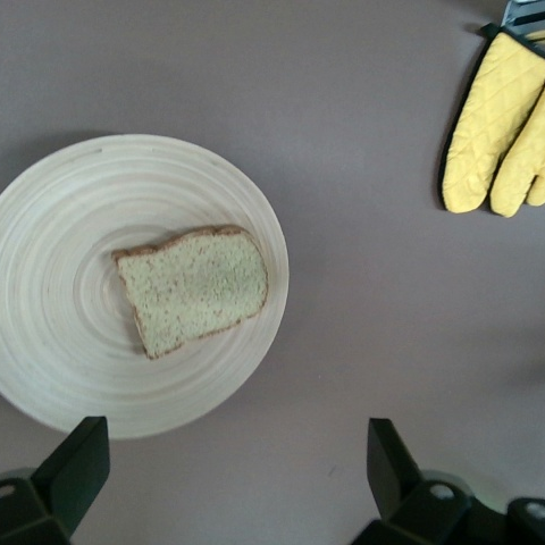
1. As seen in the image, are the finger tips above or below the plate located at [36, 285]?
below
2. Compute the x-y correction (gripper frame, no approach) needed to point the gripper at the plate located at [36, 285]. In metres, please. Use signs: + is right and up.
[-0.193, 0.035]
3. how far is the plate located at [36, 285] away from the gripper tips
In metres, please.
0.301
